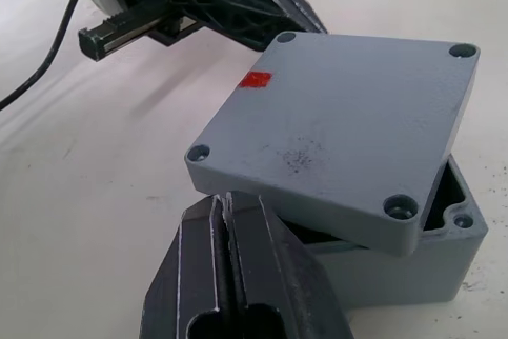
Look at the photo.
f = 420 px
For my lab report, what is the width of the grey box at (340,134)?
(A) 19.1 in
(B) 4.9 in
(C) 2.4 in
(D) 9.6 in
C
